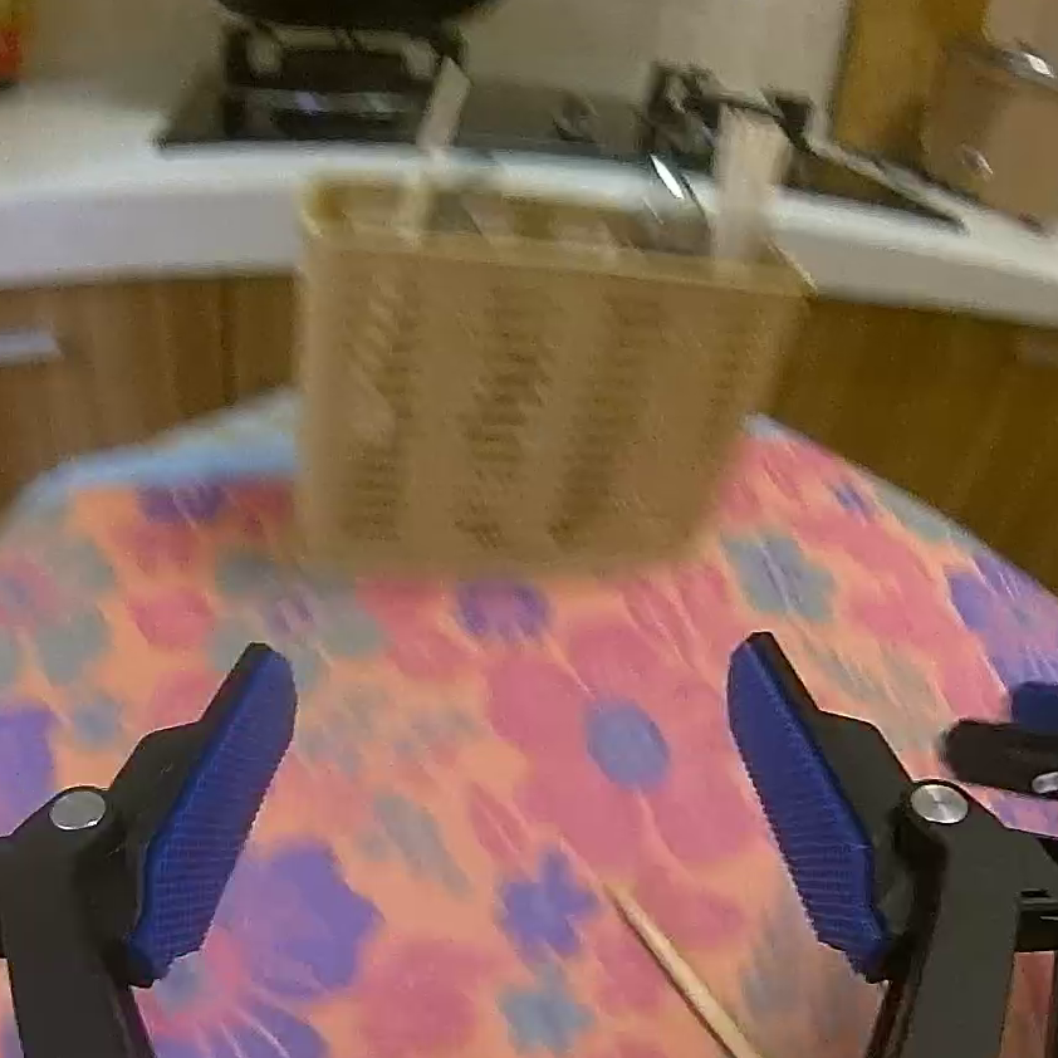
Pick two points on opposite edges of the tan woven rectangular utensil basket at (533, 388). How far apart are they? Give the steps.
Physical size ~ 15.4 cm
Edge pixels: (532, 567), (561, 202)
Size in pixels = sqrt((561 - 532)**2 + (567 - 202)**2) = 366 px
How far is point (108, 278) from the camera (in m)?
0.395
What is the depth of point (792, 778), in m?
0.090
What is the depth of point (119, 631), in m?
0.264
